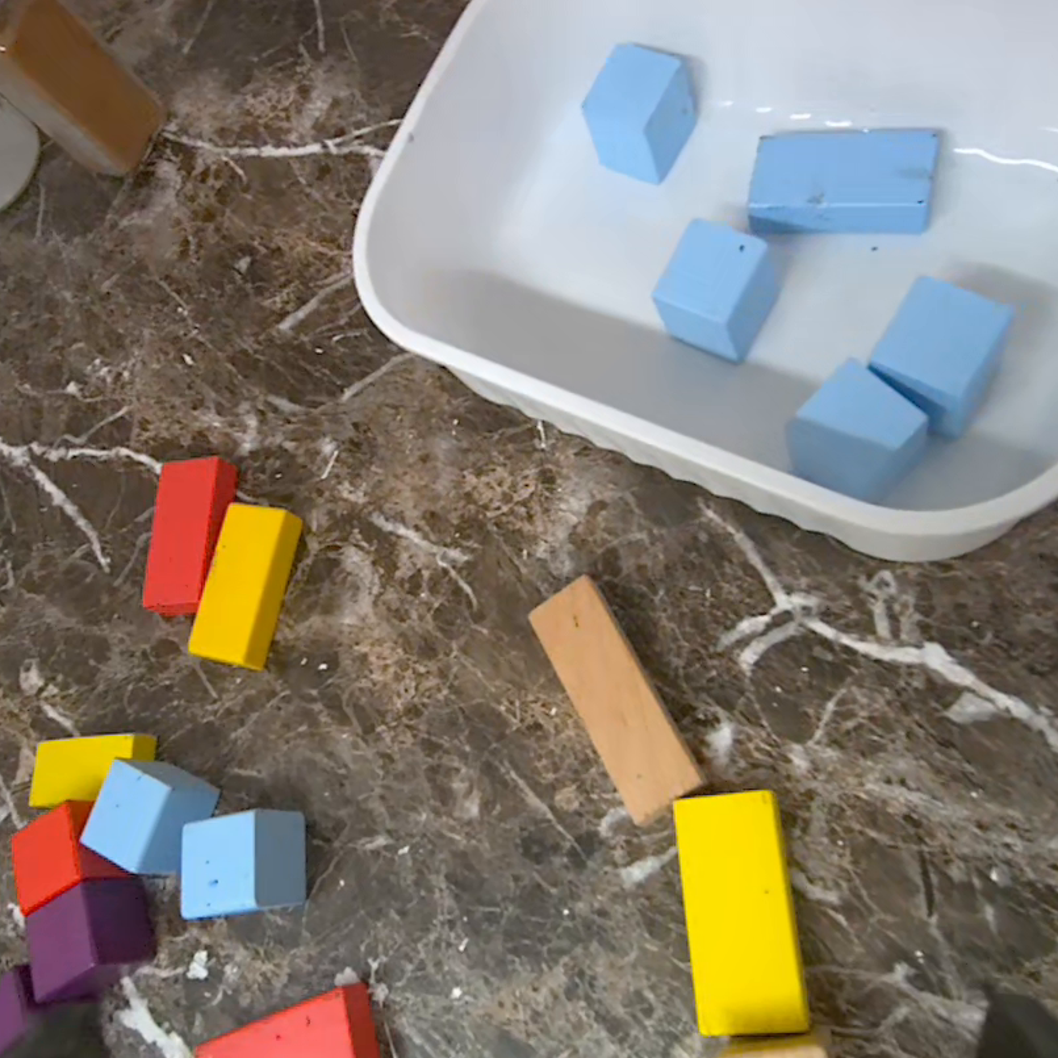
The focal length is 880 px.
Cutting the print down the middle and keeping only the right piece, would you still have most of the yellow block at pixel (748, 975)?
Answer:
yes
Of left or right, which half of the picture contains the yellow block at pixel (748, 975)?
Answer:
right
